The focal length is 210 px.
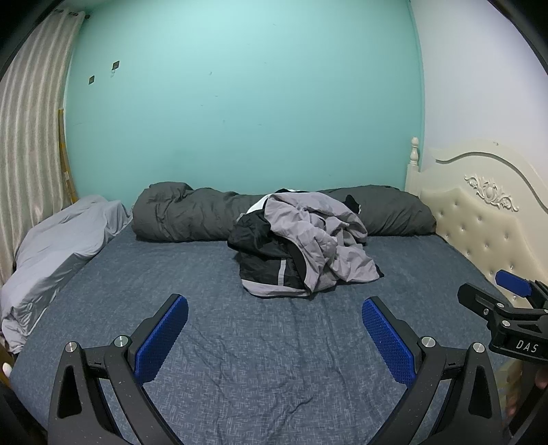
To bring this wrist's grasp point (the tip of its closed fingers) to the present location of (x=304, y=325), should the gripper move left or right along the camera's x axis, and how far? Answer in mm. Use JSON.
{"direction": "right", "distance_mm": 78}

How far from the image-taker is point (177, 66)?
645 mm

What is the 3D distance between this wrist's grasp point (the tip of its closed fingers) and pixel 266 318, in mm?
433

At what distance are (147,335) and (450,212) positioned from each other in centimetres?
112.6

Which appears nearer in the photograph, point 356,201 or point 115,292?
point 115,292

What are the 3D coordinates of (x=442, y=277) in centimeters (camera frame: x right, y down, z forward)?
(63.2, 16.2, 60.0)

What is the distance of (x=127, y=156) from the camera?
81.7 centimetres

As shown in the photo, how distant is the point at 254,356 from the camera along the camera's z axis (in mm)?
426

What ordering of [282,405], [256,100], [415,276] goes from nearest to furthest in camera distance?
[282,405], [415,276], [256,100]

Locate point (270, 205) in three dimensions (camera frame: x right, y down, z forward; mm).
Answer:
(-12, -90, 664)

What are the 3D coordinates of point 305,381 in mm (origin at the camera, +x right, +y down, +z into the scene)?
(68, 323, 380)

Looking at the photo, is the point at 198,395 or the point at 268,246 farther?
the point at 268,246

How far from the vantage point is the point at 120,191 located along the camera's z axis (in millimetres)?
895

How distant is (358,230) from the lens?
74.0 cm

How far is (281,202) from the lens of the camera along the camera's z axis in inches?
26.06

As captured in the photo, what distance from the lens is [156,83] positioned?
26.20 inches

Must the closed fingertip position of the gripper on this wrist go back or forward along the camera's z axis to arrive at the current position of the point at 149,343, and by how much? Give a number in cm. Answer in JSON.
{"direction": "back", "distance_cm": 6.4}

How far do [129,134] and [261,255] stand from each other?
0.88m

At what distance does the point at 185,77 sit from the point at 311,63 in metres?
0.56

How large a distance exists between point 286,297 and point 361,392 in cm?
33.7

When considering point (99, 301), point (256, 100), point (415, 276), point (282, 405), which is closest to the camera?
point (282, 405)

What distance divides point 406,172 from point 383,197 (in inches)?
11.70

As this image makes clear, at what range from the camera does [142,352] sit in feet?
0.20

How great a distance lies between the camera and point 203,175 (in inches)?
35.84

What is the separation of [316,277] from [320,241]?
10.1cm

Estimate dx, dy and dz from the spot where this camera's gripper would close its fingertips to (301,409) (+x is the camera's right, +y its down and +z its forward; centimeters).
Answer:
(5.5, 32.9, 19.3)

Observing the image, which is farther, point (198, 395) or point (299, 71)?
point (299, 71)
